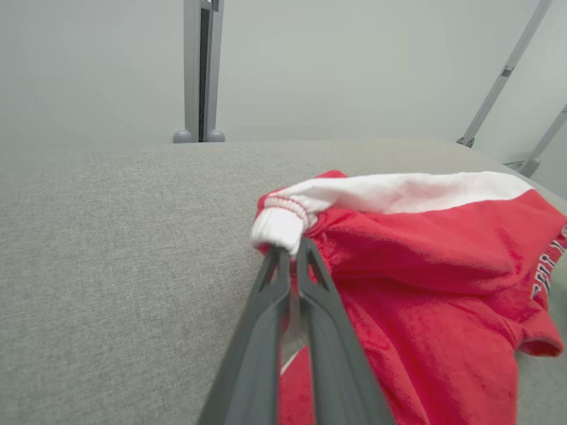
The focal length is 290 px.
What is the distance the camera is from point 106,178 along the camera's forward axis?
0.841 ft

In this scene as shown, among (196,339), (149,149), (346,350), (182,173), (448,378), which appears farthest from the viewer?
(149,149)

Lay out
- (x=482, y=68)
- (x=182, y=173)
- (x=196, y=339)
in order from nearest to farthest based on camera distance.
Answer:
(x=196, y=339)
(x=182, y=173)
(x=482, y=68)

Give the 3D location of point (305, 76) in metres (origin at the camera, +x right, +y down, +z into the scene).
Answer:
(0.053, -0.320, 0.690)

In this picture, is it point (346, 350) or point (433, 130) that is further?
point (433, 130)

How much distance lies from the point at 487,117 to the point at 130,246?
4.239 feet

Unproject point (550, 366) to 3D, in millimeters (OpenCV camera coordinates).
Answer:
(184, 106, 177)

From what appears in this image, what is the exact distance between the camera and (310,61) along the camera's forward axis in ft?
2.209

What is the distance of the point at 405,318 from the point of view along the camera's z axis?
142 millimetres

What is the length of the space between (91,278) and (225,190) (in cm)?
12.6

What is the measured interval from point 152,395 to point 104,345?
0.116 ft

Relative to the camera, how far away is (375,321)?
0.148m

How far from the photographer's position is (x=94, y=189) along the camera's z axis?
0.779 ft

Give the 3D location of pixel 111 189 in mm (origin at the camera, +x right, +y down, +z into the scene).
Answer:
(-138, -18, 241)

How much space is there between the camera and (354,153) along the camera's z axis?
0.400 meters

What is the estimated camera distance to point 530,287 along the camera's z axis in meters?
0.160

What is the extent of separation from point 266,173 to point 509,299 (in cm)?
22.9

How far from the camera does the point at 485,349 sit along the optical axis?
13.3 centimetres

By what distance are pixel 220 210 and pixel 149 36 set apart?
0.457 metres

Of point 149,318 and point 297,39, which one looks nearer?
point 149,318

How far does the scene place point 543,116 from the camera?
3.492 ft

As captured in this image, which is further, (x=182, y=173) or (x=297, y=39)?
(x=297, y=39)

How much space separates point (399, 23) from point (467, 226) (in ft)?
2.434
